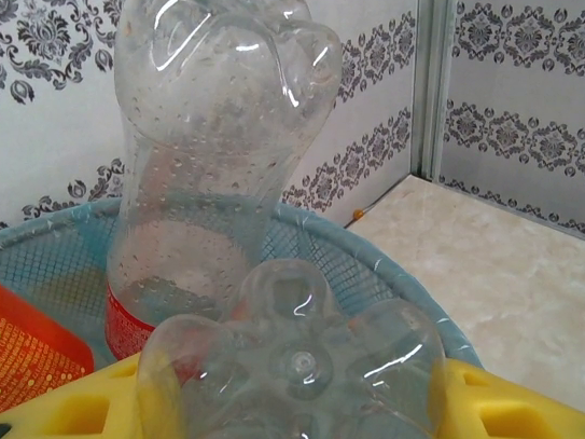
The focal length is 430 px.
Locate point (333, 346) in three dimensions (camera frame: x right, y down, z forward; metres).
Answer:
(0.008, 0.023, 0.077)

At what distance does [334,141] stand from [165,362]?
485 millimetres

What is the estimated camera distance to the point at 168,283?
171 millimetres

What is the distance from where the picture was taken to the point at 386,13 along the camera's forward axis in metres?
0.513

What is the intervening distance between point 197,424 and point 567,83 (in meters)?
0.588

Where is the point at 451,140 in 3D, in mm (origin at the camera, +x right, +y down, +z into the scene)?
(249, -122, 660)

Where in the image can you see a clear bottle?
(291, 387)

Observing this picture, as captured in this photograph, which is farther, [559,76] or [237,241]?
[559,76]

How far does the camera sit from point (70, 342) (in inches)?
7.01

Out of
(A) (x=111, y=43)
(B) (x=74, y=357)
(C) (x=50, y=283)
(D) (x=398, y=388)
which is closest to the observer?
(D) (x=398, y=388)

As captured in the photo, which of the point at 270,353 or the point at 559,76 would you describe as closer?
the point at 270,353

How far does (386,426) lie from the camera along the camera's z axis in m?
0.069

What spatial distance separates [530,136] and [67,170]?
0.557 metres

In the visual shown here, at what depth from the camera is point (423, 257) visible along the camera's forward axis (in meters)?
0.535

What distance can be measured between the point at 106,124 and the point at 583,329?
0.491 m

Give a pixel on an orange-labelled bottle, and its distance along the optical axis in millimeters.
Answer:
[0,344], 149 millimeters

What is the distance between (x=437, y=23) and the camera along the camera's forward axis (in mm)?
559

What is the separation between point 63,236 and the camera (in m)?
0.209

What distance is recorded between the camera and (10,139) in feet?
0.928
